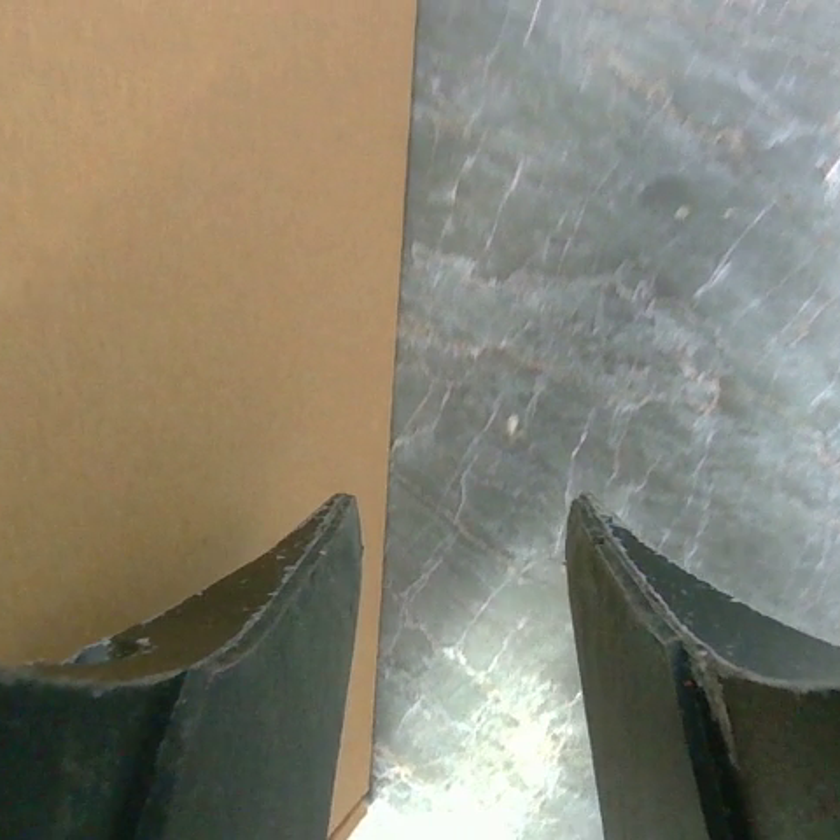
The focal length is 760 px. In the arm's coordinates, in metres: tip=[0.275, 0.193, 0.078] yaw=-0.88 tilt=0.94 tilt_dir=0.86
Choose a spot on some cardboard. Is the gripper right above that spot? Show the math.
Cardboard: pixel (69, 205)
Spot straight below the gripper: (520, 488)
Error right in the image ≈ -0.047 m
Error up in the image ≈ 0.048 m
Image right, in the arm's axes = (cos(yaw), sin(yaw)) = (cos(-0.88), sin(-0.88)) = (0.637, -0.771)
Image up, in the arm's axes = (-sin(yaw), cos(yaw)) = (0.771, 0.637)
Move = error right × image right + error up × image up = -0.047 × (0.637, -0.771) + 0.048 × (0.771, 0.637) = (0.007, 0.067) m
Goal = tip + move = (0.275, 0.193) + (0.007, 0.067) = (0.282, 0.260) m
Length of the move = √(0.007² + 0.067²) = 0.067 m
Lined up (within 0.02 m)? 0.067 ≥ 0.02, so no
